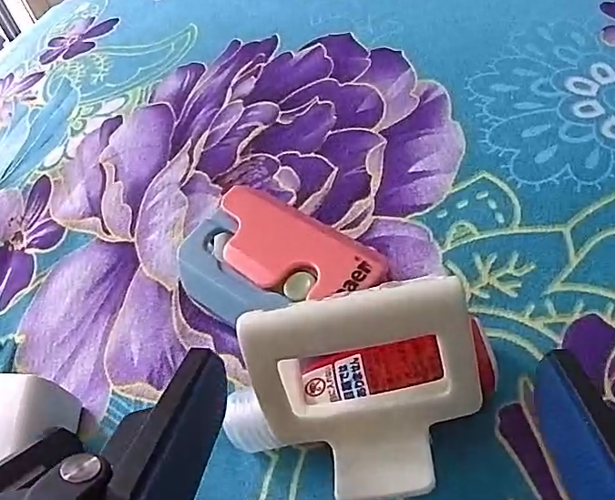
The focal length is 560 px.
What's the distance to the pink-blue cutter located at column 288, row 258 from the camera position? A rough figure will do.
Its depth is about 0.17 meters.
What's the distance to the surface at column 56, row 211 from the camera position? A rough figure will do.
Its depth is about 0.25 meters.
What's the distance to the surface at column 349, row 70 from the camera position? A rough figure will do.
Its depth is about 0.25 meters.
